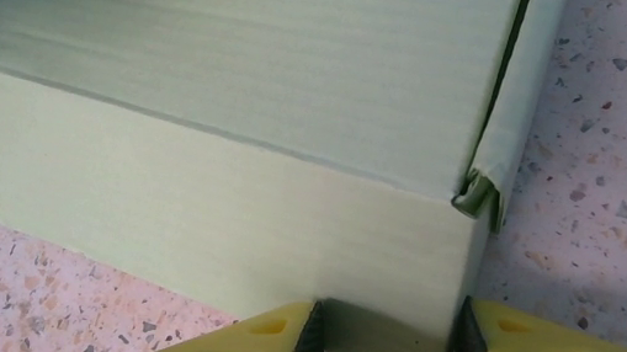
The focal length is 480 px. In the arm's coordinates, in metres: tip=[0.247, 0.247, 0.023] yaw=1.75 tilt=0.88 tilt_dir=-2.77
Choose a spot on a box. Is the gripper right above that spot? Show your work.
Box: at (262, 123)
Where the gripper would land: (388, 326)
Gap right in the image ≈ -0.017 m
Gap up in the image ≈ 0.035 m
Image right, in the arm's axes = (cos(yaw), sin(yaw)) = (cos(1.75), sin(1.75)) = (-0.178, 0.984)
Image up, in the arm's axes = (-sin(yaw), cos(yaw)) = (-0.984, -0.178)
Move = gap right · image right + gap up · image up = -0.017 · (-0.178, 0.984) + 0.035 · (-0.984, -0.178) = (-0.031, -0.023) m
New position = tip + move = (0.247, 0.247) + (-0.031, -0.023) = (0.216, 0.224) m
Length of the move = √((-0.031)² + (-0.023)²) = 0.039 m
Lined up (within 0.02 m)? 0.039 ≥ 0.02, so no
